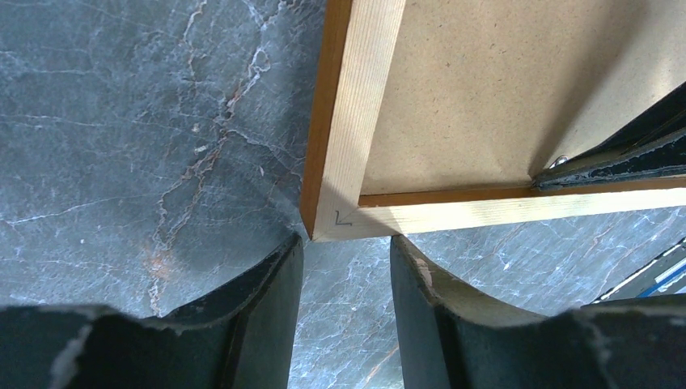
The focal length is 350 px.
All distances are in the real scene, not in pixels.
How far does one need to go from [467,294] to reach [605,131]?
132 millimetres

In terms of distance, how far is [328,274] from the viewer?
0.170 meters

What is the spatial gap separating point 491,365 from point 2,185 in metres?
0.131

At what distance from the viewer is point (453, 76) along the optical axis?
11.6 centimetres

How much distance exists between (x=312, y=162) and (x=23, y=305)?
11.4cm

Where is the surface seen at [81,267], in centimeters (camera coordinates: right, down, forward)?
(-9.4, 2.5, 12.2)

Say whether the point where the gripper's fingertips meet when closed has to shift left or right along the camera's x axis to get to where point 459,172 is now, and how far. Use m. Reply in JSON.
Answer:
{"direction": "right", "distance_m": 0.047}

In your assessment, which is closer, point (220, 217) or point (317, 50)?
point (317, 50)

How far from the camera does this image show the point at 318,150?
113 millimetres

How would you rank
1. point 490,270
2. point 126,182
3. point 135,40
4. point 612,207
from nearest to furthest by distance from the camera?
1. point 135,40
2. point 126,182
3. point 612,207
4. point 490,270

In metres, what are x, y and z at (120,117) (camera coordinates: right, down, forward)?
(-0.065, -0.022, 0.099)

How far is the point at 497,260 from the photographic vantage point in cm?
21.9

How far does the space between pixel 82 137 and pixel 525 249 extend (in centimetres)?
23.2

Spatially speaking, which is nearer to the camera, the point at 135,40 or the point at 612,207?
the point at 135,40

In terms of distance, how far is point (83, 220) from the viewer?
0.112 meters

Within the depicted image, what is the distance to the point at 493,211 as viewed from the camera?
0.153m

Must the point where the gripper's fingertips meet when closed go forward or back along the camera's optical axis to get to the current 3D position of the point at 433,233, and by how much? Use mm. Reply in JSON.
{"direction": "forward", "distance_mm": 31}

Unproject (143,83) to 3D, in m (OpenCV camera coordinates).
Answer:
(-0.057, -0.031, 0.096)

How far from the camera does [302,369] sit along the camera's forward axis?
0.214 m

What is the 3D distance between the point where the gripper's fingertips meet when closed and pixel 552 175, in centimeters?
9.5

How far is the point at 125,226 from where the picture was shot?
119 millimetres

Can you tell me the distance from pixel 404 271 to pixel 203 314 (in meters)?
0.056

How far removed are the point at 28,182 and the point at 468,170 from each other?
0.149 metres

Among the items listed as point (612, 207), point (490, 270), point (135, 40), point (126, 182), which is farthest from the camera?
point (490, 270)

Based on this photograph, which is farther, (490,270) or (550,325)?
(490,270)

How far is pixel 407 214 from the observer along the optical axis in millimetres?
134

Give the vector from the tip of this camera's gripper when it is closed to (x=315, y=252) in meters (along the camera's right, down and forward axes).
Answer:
(-0.013, 0.007, 0.010)
